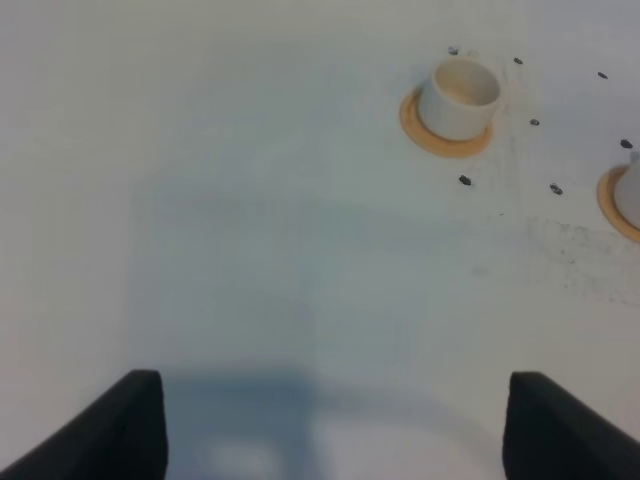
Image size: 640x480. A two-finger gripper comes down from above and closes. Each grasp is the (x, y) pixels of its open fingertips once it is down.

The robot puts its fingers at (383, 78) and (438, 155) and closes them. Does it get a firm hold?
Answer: No

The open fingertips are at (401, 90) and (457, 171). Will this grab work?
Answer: No

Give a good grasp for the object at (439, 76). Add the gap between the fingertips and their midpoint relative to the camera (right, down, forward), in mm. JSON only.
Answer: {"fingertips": [[401, 94], [507, 123]], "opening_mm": 87, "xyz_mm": [110, -88, 399]}

